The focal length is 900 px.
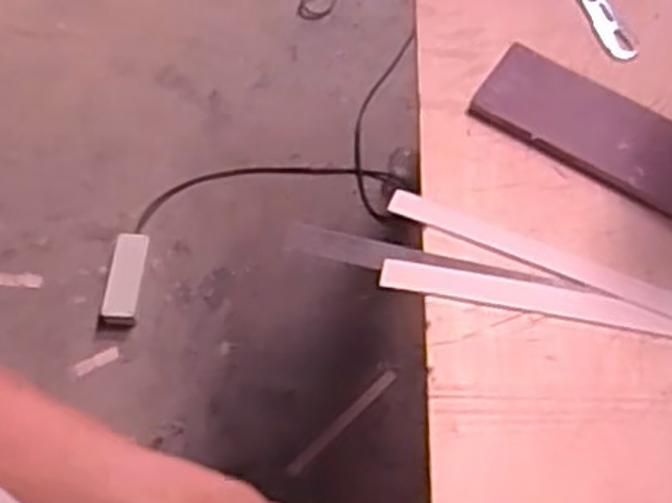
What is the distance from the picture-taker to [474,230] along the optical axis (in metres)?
0.67

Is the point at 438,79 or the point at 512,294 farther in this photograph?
the point at 438,79

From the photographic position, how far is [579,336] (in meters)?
0.64

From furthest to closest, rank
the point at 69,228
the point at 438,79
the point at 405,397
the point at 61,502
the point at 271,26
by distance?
the point at 271,26
the point at 69,228
the point at 405,397
the point at 438,79
the point at 61,502

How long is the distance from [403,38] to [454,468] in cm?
132.1

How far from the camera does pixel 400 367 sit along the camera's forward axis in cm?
149.5

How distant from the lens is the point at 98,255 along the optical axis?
158.6 cm

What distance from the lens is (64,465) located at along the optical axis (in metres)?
0.40

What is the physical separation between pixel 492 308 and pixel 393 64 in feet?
3.85

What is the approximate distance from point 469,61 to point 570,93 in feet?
0.30

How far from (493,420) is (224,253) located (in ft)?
3.36

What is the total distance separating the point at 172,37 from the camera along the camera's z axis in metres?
1.79

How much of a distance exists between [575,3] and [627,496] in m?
0.42

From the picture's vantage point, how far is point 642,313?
644 millimetres

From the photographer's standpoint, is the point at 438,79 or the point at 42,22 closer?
the point at 438,79

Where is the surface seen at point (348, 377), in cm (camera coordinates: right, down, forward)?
(2.1, 20.5, 149.3)

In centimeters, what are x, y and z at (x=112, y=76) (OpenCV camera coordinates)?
(-44.1, -34.6, 176.7)

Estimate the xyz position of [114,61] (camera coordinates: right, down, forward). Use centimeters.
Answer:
(-44.1, -37.8, 177.9)

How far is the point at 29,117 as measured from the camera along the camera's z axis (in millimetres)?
1713

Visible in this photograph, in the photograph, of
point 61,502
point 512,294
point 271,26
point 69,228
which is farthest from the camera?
point 271,26

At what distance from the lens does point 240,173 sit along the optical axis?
1.66 m

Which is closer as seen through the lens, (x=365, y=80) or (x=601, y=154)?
(x=601, y=154)

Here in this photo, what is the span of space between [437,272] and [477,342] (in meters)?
0.06
